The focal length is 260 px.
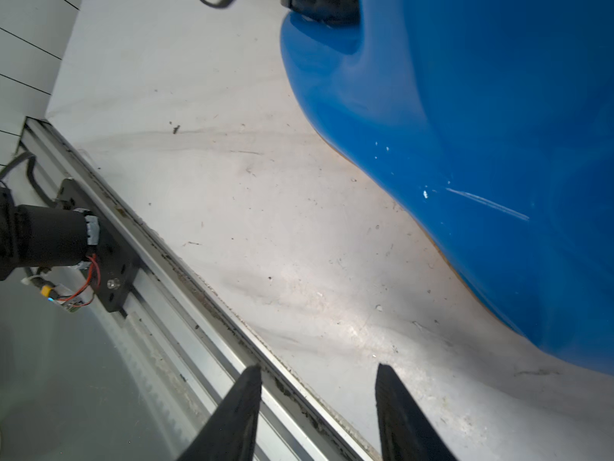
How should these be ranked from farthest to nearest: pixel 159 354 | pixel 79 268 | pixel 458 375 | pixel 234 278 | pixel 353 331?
pixel 79 268 → pixel 159 354 → pixel 234 278 → pixel 353 331 → pixel 458 375

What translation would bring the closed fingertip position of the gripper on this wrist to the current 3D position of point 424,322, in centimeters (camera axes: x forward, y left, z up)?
(6.5, -6.4, -0.4)

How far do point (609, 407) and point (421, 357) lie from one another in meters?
0.086

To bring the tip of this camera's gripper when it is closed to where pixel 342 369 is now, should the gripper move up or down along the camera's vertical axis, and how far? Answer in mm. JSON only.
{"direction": "down", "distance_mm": 41}

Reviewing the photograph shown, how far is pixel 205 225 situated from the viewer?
0.260 meters

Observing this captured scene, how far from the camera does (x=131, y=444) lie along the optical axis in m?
0.291

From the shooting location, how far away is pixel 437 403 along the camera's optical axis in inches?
6.01

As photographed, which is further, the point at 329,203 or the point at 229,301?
the point at 229,301

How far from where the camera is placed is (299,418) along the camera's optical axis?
0.196 meters

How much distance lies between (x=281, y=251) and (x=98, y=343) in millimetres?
289

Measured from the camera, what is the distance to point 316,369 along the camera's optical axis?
193mm

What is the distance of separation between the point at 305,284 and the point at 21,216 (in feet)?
0.915

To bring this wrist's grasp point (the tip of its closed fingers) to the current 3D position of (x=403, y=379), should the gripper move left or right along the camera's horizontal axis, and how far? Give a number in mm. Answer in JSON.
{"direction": "right", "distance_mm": 52}

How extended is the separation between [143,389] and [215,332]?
0.124m

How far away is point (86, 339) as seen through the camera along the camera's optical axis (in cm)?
34.8

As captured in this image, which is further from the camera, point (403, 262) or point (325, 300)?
point (325, 300)

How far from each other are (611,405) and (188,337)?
0.301 metres

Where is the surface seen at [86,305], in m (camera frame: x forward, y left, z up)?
(0.352, 0.285, -0.091)

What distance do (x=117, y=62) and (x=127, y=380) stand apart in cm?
38.4

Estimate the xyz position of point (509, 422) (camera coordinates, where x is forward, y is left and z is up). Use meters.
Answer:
(0.135, -0.111, -0.098)

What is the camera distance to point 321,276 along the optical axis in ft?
0.642

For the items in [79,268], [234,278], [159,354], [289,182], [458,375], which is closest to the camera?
[458,375]

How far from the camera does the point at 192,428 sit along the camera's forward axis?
249 millimetres

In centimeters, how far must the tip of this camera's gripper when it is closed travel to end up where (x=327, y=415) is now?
11.8

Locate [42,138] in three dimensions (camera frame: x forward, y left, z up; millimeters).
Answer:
(453, 439, 143)

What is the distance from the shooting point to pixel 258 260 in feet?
0.741

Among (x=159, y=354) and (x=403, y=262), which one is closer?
(x=403, y=262)
